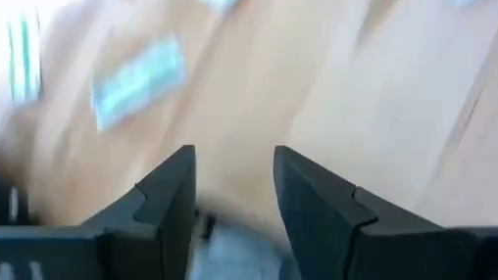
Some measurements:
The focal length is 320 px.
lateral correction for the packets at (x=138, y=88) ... left
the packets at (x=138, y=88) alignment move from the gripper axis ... left 7 centimeters; down 2 centimeters
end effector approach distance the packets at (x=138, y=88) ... 16 centimeters
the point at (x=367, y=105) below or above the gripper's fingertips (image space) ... above
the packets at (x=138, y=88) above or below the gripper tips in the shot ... above
